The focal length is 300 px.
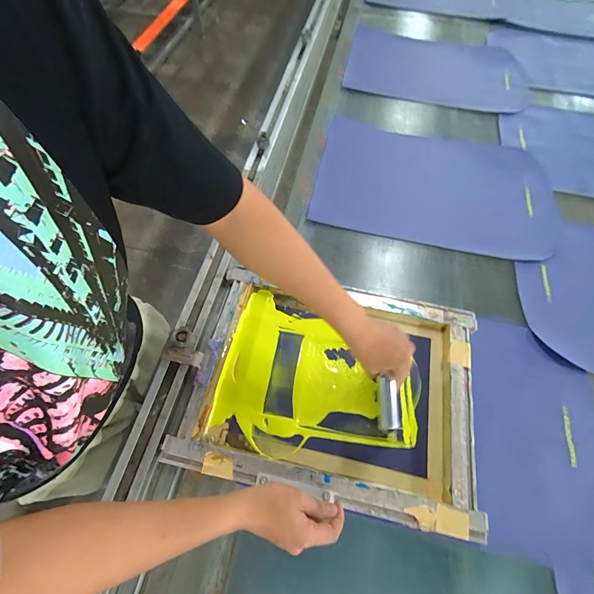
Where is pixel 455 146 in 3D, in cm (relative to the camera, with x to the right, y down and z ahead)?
(44.7, -42.3, 85.3)

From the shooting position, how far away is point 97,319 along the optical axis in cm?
29.6

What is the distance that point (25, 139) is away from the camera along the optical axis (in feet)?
0.601

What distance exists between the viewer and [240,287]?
24.47 inches

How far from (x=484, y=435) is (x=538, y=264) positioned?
0.393 meters

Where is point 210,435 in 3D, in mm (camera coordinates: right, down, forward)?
(-146, 235, 513)

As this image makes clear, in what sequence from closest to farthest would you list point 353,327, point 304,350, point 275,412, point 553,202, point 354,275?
1. point 353,327
2. point 275,412
3. point 304,350
4. point 354,275
5. point 553,202

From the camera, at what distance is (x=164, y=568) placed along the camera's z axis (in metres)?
1.008

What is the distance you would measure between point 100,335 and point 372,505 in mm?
439

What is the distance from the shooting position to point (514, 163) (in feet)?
2.609

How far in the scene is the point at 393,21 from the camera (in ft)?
4.223

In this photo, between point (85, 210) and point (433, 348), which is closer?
point (85, 210)

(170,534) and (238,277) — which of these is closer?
(170,534)

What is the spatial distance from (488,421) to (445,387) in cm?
10.6

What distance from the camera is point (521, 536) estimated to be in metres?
0.474

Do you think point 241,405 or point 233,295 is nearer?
point 241,405

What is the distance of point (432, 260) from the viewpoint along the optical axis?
0.683m

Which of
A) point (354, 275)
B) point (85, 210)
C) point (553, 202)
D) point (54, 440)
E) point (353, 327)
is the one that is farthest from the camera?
point (553, 202)

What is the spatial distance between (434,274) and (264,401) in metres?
0.450

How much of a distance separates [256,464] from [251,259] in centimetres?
32.4

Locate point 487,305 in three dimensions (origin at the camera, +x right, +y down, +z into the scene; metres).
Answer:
(0.396, 0.017, 0.629)

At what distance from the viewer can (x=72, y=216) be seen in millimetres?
233

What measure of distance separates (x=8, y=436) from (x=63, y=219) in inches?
8.48
